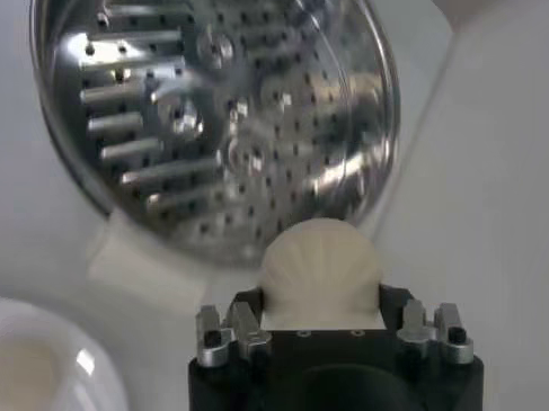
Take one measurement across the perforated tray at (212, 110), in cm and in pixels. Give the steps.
Real span ≈ 29.2 cm
Edge pixels: (49, 131), (398, 131)
Span in pixels = 398 − 49 = 349 px
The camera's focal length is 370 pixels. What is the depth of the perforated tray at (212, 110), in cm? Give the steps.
Depth = focal length × real span / span in pixels = 370 × 29.2 / 349 = 31.0 cm
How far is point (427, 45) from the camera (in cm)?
72.5
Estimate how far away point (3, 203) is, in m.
0.37
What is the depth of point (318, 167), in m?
0.39
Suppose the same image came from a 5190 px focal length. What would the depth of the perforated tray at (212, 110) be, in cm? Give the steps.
Depth = focal length × real span / span in pixels = 5190 × 29.2 / 349 = 434.2 cm
